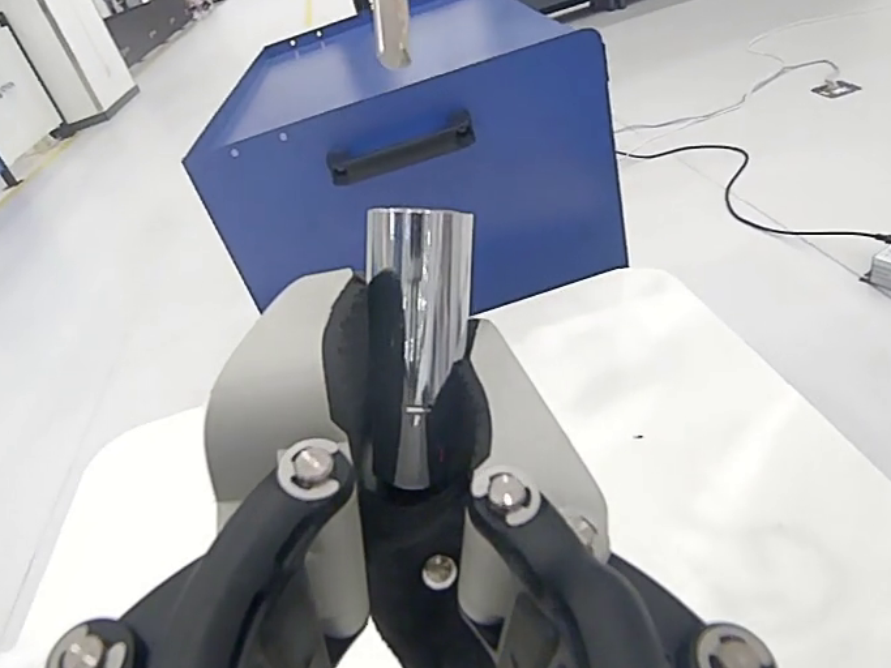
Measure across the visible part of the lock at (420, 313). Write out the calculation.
True span ≈ 5.1 cm
Edge pixels: (420, 208), (420, 487)
Apparent span = 487 - 208 = 279 px
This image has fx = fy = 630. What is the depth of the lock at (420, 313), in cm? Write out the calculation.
Distance = focal length * true span / apparent span = 630 * 5.1 / 279 = 11.5 cm
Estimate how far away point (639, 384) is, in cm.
48.5
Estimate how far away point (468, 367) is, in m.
0.11
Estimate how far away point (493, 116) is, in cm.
57.6
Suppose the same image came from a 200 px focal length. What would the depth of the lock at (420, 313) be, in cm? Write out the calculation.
Distance = focal length * true span / apparent span = 200 * 5.1 / 279 = 3.7 cm
